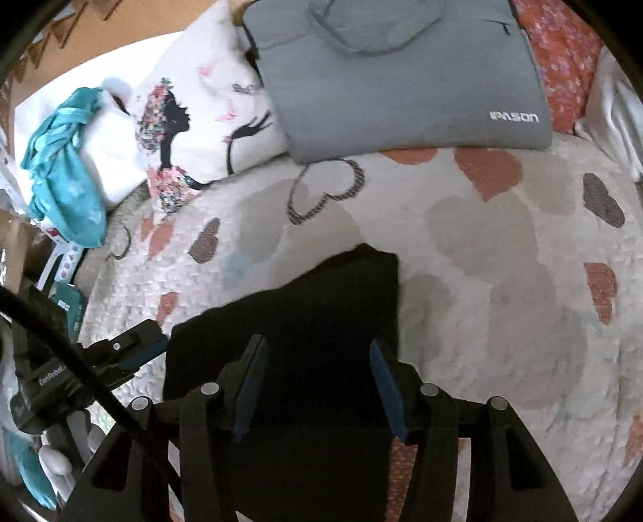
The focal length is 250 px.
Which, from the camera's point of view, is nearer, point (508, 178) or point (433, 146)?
point (508, 178)

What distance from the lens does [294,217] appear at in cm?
29.2

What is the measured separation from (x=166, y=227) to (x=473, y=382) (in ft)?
1.79

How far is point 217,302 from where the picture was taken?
11.35 inches

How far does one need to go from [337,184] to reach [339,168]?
3.3cm

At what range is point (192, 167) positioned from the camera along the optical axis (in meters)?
0.36

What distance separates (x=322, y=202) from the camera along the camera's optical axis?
0.28 meters

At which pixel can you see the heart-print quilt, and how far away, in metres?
[502, 249], 0.174 metres

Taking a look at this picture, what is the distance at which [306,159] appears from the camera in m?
0.32

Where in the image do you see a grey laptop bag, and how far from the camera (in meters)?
(402, 72), 0.208 meters

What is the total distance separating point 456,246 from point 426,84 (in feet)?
0.67

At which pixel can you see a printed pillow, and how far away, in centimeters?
(201,129), 31.3 centimeters

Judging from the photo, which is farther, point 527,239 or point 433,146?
point 433,146

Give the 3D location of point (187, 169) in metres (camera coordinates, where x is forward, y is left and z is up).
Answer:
(0.362, 0.230, 0.189)

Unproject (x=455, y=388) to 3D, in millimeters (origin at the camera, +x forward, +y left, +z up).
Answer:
(145, -100, -81)

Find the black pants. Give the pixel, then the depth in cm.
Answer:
[306,313], 17.8 cm

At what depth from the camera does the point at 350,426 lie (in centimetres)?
14.3

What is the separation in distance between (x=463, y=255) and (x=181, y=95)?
0.47m

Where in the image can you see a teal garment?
[64,169]

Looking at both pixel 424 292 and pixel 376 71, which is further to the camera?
pixel 376 71

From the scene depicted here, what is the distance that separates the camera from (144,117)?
1.063ft

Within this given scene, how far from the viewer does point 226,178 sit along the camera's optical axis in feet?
1.35
